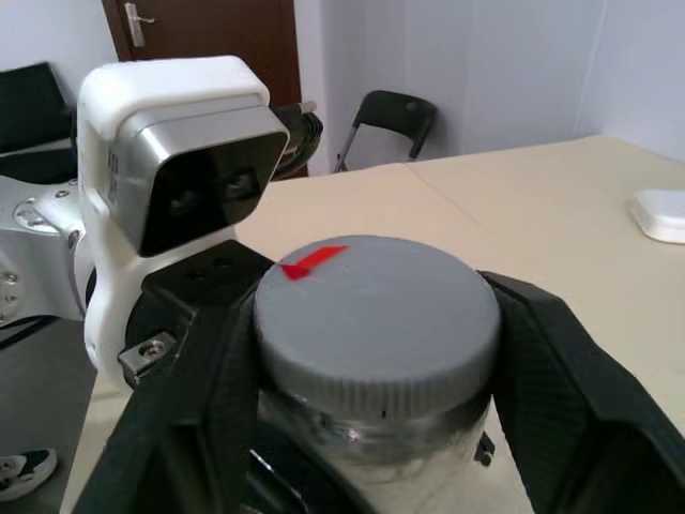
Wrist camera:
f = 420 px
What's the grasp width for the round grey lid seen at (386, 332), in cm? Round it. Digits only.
5
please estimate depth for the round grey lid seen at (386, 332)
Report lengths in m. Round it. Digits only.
0.08
